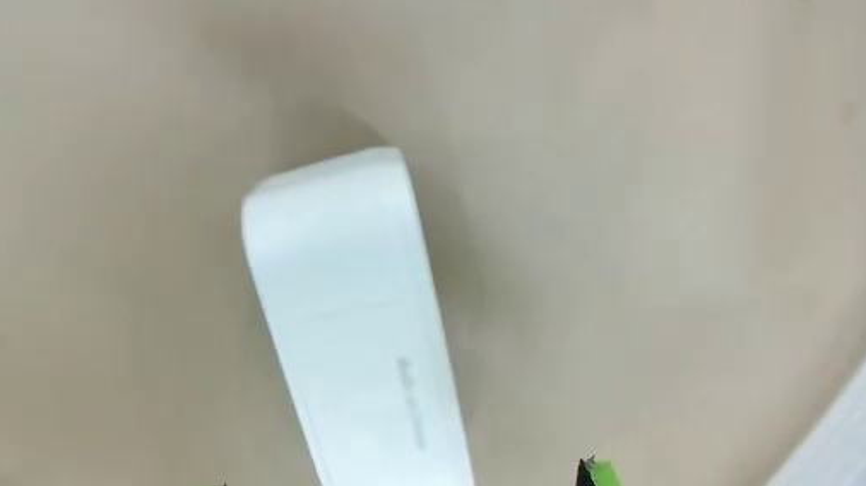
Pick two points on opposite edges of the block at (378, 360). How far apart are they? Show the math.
True size ≈ 4.6 cm
Opposite edges: (285, 381), (446, 345)
Size in the image = √((446 - 285)² + (381 - 345)²) = 165 px
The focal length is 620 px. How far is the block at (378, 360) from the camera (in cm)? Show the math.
Distance from the camera = focal length × true size / size in the image = 620 × 4.6 / 165 = 17.3 cm
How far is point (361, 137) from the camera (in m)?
0.220
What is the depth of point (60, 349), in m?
0.248
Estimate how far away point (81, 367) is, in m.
0.251
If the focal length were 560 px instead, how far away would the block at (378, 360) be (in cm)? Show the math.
Distance from the camera = focal length × true size / size in the image = 560 × 4.6 / 165 = 15.6 cm
